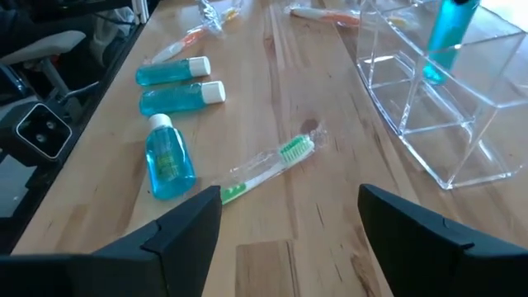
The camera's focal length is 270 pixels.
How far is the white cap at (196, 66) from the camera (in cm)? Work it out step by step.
Real size: about 2.4 cm
Edges: (190, 67), (209, 65)
Size in the image = sqrt((209 - 190)^2 + (67 - 65)^2) = 19 px
Distance from the camera = focal length * real size / size in the image = 270 * 2.4 / 19 = 34.1 cm
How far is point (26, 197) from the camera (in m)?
0.244
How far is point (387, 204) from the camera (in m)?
0.085
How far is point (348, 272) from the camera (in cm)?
16.4
